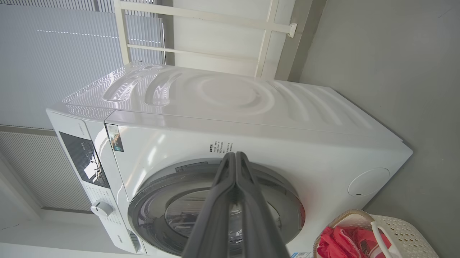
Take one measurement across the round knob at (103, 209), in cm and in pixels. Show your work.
Physical span ~ 5.1 cm
Endpoints: (93, 203), (109, 214)
Span in the image = sqrt((109 - 93)**2 + (214 - 203)**2) = 19 px
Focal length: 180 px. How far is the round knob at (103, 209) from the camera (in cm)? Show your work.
Depth = focal length * physical span / span in the image = 180 * 5.1 / 19 = 48.3 cm
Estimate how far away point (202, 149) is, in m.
0.37
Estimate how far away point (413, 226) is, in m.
0.38
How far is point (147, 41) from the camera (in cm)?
108.1
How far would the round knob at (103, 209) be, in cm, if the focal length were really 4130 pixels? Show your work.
Depth = focal length * physical span / span in the image = 4130 * 5.1 / 19 = 1108.6 cm
